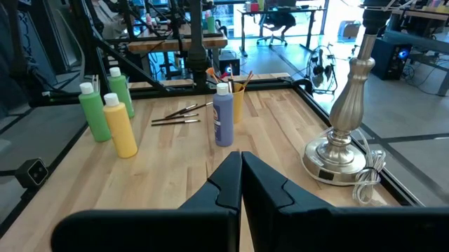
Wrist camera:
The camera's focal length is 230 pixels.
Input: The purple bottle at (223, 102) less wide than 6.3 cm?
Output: Yes
